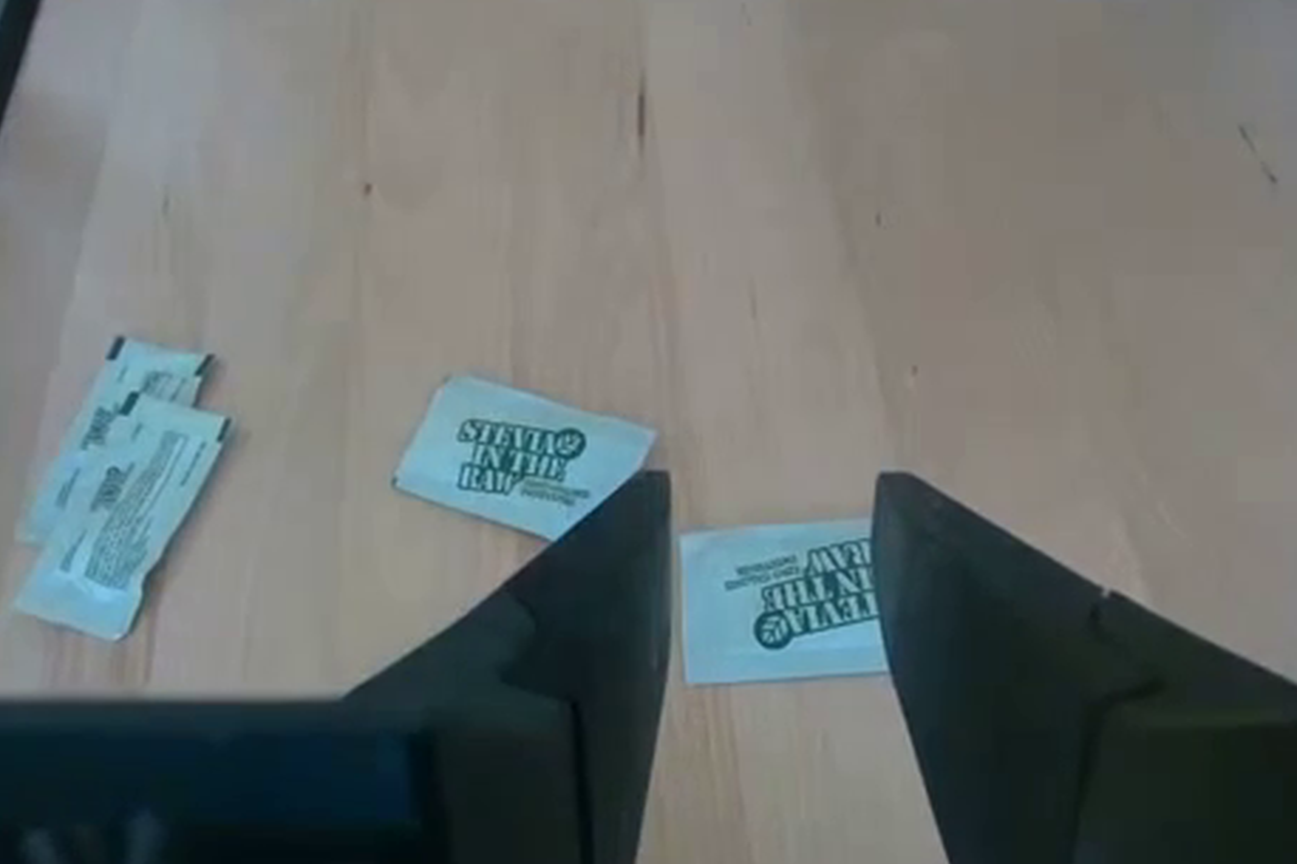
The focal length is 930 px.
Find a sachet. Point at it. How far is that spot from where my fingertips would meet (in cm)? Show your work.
Where the fingertips would meet: pixel (774, 530), depth ~ 10.9 cm
Sachet: pixel (785, 596), depth ~ 21.1 cm
Ahead = object depth - fingertip depth = 21.1 - 10.9 = 10.2 cm
Right of the fingertips ~ 1.3 cm
Down from the fingertips ~ 3.2 cm
Total distance = sqrt(ahead**2 + right**2 + down**2) = sqrt(10.2**2 + 1.3**2 + 3.2**2) = 10.8 cm
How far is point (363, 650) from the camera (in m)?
0.22
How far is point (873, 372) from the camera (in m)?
0.23
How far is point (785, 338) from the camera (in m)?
0.24
